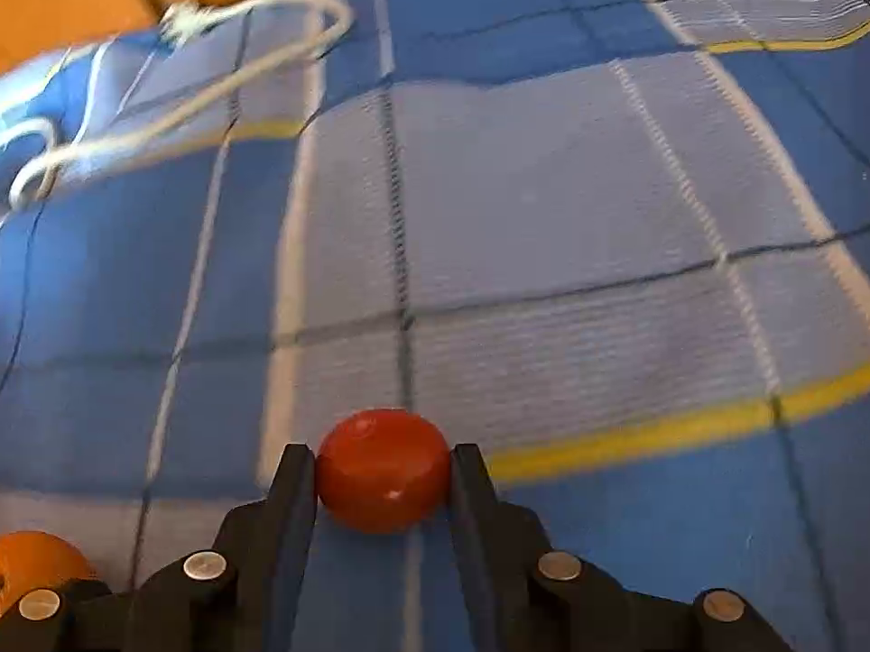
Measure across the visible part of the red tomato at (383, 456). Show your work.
Physical size: about 2.7 cm
Endpoints: (383, 409), (383, 532)
Size in the image = 532 - 409 = 123 px
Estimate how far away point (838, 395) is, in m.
0.103
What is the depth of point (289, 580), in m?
0.084
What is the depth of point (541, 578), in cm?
7.4
